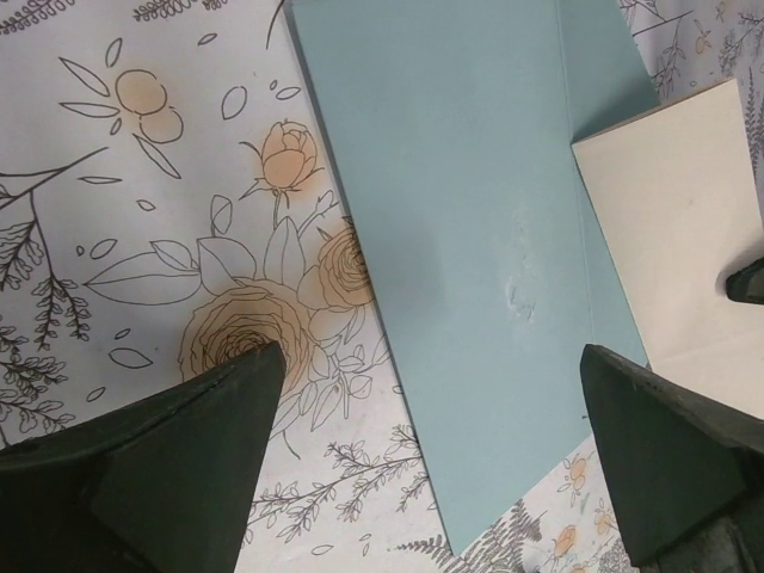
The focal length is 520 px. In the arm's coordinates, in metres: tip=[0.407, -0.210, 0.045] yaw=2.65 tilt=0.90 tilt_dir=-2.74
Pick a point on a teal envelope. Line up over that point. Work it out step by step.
Teal envelope: at (463, 84)
Going straight down, the gripper lands at: (369, 331)
Gap right in the image: about 0.038 m
Gap up in the image: about 0.082 m
Image right, in the arm's axes = (cos(yaw), sin(yaw)) = (cos(2.65), sin(2.65)) = (-0.882, 0.472)
Image up, in the arm's axes = (-sin(yaw), cos(yaw)) = (-0.472, -0.882)
Move = gap right * image right + gap up * image up = 0.038 * (-0.882, 0.472) + 0.082 * (-0.472, -0.882) = (-0.072, -0.054) m
Goal = tip + move = (0.407, -0.210) + (-0.072, -0.054) = (0.335, -0.264) m
Length of the move = sqrt((-0.072)^2 + (-0.054)^2) = 0.090 m
Lined up already (within 0.02 m)? 0.090 >= 0.02, so no
